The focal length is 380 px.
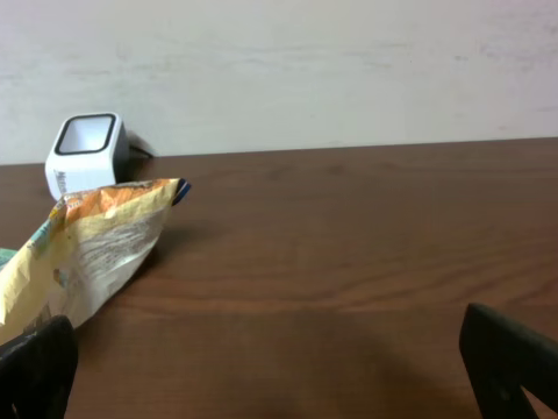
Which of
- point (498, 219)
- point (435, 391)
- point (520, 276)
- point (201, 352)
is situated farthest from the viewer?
point (498, 219)

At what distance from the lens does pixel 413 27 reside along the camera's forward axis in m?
0.52

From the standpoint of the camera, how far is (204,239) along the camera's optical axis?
0.41m

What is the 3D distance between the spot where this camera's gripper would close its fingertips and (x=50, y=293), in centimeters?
22.8

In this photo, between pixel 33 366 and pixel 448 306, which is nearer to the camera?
pixel 33 366

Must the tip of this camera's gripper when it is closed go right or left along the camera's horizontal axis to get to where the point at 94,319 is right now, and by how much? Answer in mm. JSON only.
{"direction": "left", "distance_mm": 156}

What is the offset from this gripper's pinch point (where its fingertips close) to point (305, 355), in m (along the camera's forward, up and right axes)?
(0.192, -0.076, 0.024)

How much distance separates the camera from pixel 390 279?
0.35m

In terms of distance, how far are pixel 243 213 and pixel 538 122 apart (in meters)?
0.49

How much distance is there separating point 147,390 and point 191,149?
40.9 cm

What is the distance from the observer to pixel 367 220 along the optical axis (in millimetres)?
436

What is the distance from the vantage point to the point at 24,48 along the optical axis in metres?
0.51

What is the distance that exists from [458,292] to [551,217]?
0.19 m

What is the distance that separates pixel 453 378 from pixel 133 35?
1.760 feet

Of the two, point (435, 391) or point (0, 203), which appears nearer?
point (435, 391)

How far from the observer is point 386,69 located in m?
0.55

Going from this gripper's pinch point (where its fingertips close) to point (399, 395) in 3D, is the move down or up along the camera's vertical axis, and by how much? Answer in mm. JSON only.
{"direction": "down", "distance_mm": 91}

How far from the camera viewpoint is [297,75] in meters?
0.55

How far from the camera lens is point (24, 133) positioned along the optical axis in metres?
0.57

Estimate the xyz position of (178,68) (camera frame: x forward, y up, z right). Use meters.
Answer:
(0.532, 0.203, -0.145)

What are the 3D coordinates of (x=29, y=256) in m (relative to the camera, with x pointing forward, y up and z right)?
(0.237, -0.031, -0.163)

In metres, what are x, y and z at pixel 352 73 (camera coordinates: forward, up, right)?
(0.548, 0.196, 0.106)

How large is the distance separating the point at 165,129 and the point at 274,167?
0.18 metres

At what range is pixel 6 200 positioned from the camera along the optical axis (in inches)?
19.99

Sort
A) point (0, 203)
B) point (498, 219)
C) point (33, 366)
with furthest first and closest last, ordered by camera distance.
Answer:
point (0, 203) → point (498, 219) → point (33, 366)

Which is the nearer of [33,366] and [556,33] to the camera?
[33,366]

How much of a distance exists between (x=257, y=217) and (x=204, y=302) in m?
0.14
